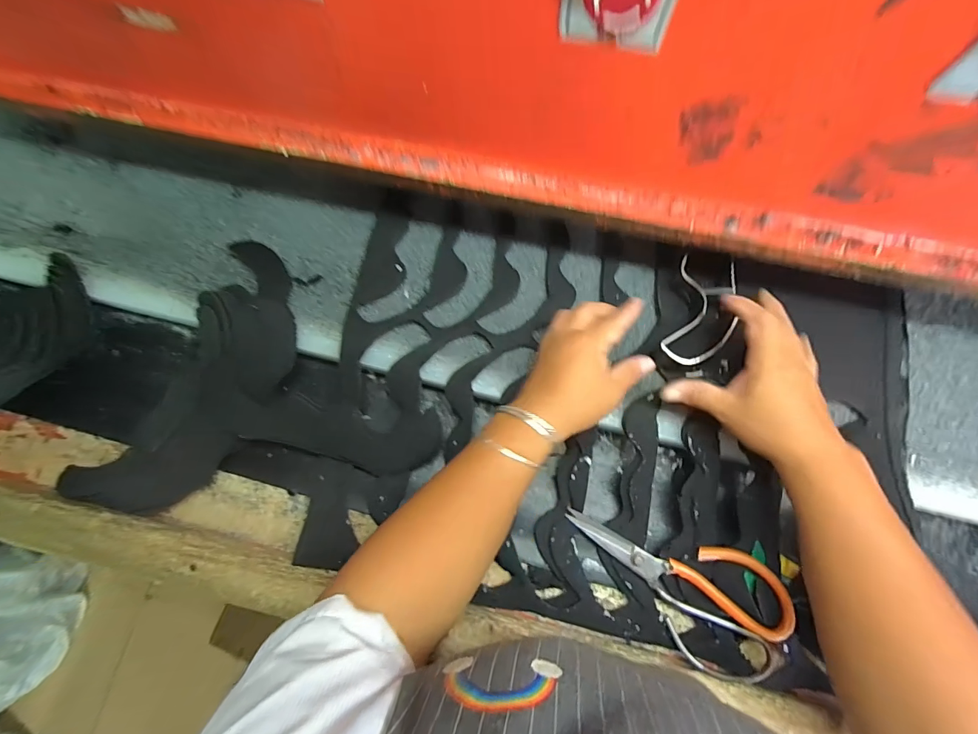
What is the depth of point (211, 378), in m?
0.411
